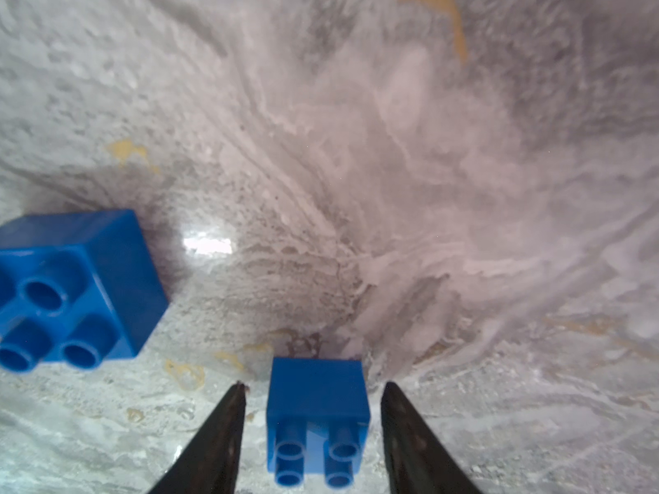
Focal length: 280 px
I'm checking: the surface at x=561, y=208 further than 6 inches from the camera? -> No.
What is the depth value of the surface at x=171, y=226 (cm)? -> ~7.3 centimetres.
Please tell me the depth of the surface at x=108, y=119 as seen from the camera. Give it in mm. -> ~60 millimetres.
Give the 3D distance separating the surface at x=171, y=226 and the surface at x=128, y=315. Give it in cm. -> ~2.4 centimetres.
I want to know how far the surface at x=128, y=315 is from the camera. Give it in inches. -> ~2.6 inches.
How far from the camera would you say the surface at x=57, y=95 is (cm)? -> ~5.7 centimetres.
